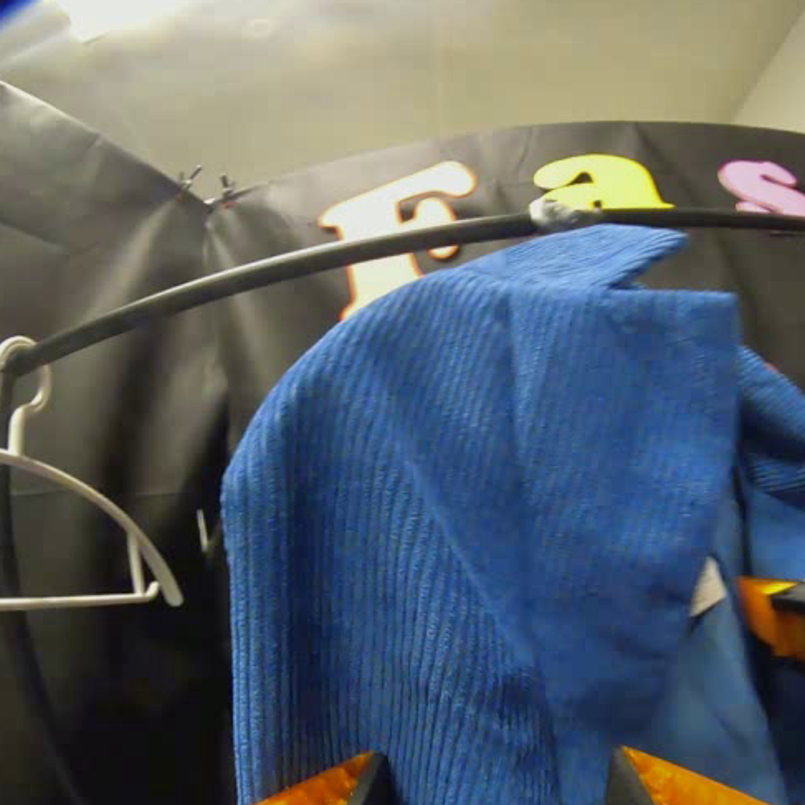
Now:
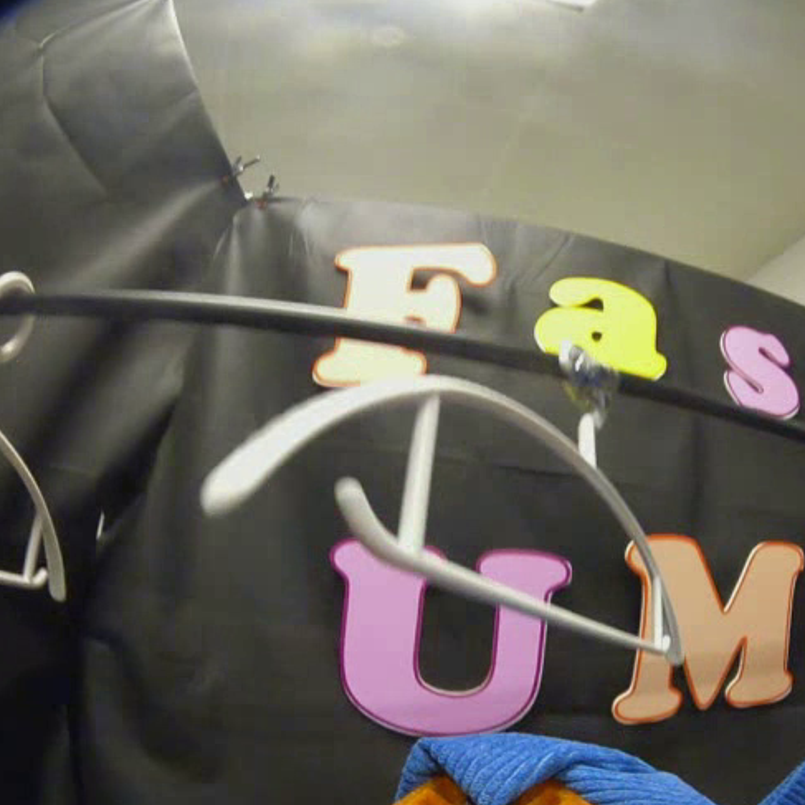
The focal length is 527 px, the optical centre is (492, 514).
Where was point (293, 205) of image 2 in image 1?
[257, 193]
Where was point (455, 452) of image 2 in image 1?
hidden
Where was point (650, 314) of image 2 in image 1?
[642, 172]
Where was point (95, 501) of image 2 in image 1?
[187, 511]
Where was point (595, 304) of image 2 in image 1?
[584, 178]
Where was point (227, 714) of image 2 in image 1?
hidden
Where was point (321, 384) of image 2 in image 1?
hidden
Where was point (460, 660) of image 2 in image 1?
hidden
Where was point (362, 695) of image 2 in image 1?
hidden
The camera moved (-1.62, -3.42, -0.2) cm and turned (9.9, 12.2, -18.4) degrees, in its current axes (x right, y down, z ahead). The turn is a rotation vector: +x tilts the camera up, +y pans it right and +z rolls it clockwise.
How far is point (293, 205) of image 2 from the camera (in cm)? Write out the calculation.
Match in image 1: (257, 193)
Lens distortion: too large to triangulate
Estimated depth: about 77.4 cm
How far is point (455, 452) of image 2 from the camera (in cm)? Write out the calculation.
Match in image 1: hidden, so can't triangulate
Estimated depth: about 71.0 cm
